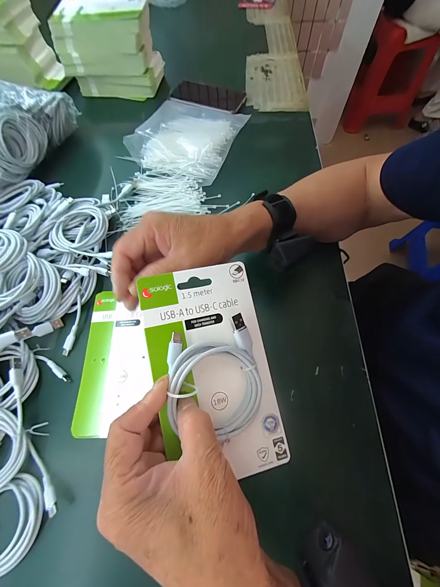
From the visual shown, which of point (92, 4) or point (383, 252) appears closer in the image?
point (92, 4)

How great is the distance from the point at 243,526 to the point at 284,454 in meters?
0.083

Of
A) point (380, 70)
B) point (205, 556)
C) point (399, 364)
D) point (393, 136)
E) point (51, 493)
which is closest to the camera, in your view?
point (205, 556)

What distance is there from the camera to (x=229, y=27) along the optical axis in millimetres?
673

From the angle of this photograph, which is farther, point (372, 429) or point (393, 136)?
point (393, 136)

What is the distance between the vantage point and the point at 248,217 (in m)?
0.265

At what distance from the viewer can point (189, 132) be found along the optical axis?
47.2 centimetres

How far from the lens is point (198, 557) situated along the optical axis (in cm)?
12.9

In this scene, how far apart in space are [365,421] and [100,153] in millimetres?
692

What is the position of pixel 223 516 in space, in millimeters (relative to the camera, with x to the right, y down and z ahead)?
(2, 126, 138)

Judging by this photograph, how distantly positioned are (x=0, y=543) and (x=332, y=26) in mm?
1646

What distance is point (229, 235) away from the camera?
0.253 meters

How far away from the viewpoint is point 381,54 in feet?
3.624

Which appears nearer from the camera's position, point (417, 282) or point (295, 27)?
point (417, 282)

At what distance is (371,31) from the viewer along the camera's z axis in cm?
109.3

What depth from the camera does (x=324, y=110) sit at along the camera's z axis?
4.465 feet

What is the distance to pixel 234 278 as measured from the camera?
230mm

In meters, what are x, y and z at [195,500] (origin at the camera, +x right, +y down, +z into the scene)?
(-0.014, 0.121, 0.143)

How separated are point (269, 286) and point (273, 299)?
22 mm

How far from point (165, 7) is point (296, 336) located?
3.219 feet

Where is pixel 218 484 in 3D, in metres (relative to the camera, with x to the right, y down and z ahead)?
(-0.001, 0.115, 0.147)

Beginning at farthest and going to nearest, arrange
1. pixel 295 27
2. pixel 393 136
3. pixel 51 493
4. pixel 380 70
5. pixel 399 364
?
pixel 393 136 > pixel 380 70 > pixel 295 27 > pixel 399 364 > pixel 51 493

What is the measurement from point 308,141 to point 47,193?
470 mm
